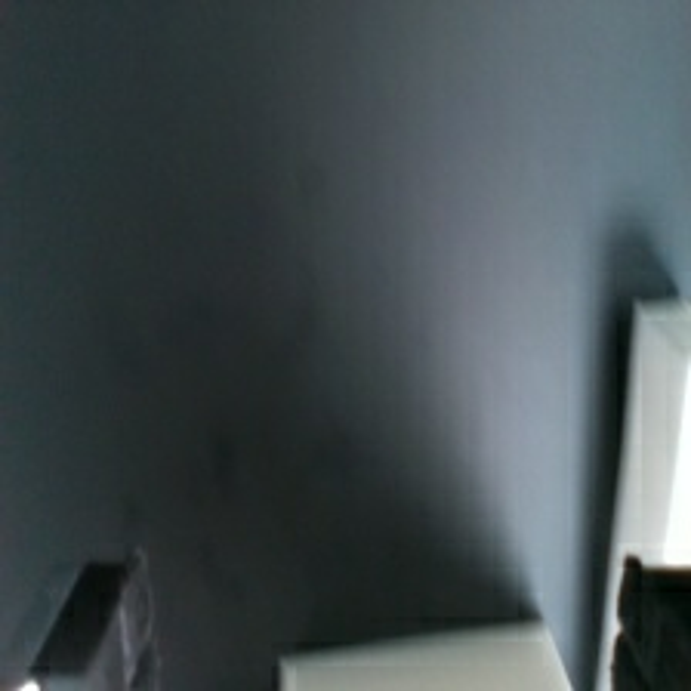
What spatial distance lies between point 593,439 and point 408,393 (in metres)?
0.081

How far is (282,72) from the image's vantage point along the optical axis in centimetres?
16.5

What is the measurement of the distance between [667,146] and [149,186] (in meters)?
0.190

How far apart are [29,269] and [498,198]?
0.554 ft

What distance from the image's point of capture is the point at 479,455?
0.204m

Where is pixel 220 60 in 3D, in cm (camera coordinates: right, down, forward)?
(-4.3, -5.3, 16.3)

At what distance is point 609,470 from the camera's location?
212 mm

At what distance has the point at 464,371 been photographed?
19.5cm

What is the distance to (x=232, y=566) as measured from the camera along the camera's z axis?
20.7cm

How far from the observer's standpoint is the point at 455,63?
168 millimetres

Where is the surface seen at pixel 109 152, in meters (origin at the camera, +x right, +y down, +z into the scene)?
(-0.082, -0.036, 0.166)

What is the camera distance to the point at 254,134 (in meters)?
0.168

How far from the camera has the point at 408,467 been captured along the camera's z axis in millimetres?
203

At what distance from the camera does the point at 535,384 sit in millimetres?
198

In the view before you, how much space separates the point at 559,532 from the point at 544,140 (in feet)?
0.320

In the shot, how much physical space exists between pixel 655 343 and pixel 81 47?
218 millimetres

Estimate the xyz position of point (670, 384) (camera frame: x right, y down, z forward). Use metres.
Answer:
(0.125, 0.010, 0.191)

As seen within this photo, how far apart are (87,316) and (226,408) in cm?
5.3

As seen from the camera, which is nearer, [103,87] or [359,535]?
[103,87]
